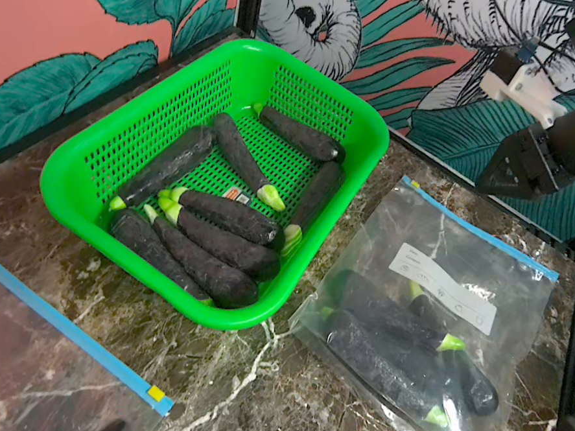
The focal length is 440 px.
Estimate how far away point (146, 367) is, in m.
0.431
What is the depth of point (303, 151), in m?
0.652
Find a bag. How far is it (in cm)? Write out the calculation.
Position in the image: (421, 316)
Edges: (335, 261), (515, 377)
Span in the image = √((515 − 335)² + (377 − 261)²) = 214 px
Physical span ≈ 26.4 cm
Distance = focal length × physical span ÷ span in the image = 440 × 26.4 ÷ 214 = 54.3 cm
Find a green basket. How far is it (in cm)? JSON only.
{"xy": [247, 73], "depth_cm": 65.7}
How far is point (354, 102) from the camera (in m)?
0.627
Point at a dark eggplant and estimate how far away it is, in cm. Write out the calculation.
Position in the image: (179, 160)
Edges: (118, 209), (212, 132)
Span in the image = √((212 − 118)² + (209 − 132)²) = 122 px
Physical span ≈ 15.0 cm
Distance = focal length × physical span ÷ span in the image = 440 × 15.0 ÷ 122 = 54.1 cm
